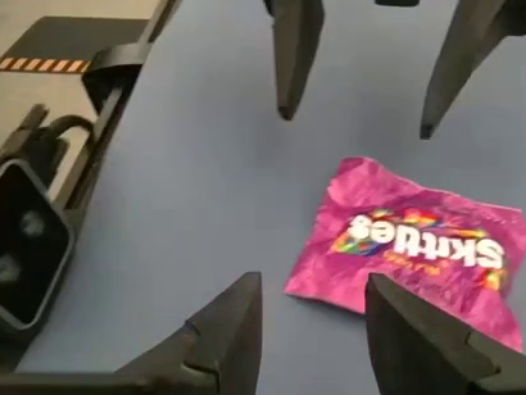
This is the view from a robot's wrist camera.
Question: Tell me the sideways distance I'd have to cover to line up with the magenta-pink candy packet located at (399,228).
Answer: 3.6 cm right.

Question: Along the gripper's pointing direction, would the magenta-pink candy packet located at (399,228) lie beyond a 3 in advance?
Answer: no

